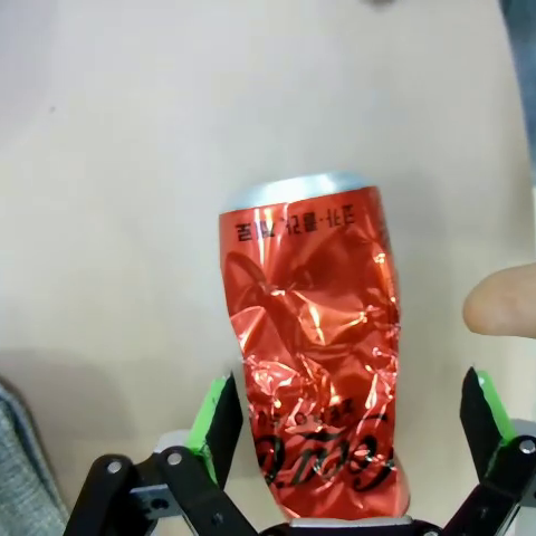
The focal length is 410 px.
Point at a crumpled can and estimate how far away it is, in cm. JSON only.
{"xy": [312, 336], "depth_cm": 11.1}
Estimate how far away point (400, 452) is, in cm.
16.7
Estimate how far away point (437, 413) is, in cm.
16.7
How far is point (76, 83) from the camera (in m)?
0.136
